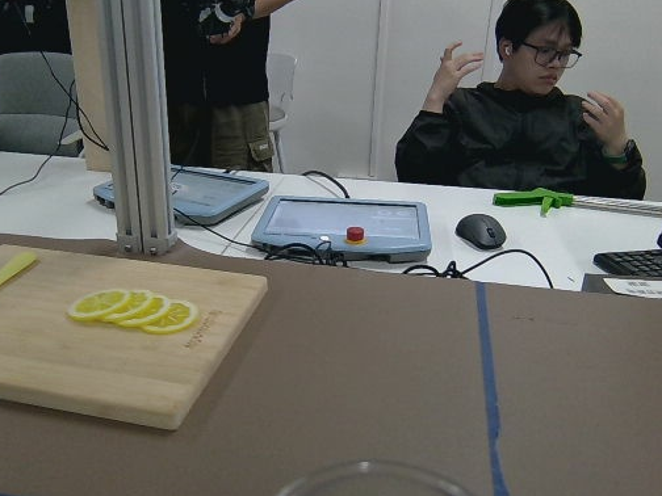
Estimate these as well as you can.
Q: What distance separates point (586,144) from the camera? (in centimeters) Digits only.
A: 158
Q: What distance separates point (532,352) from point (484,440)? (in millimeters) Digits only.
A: 144
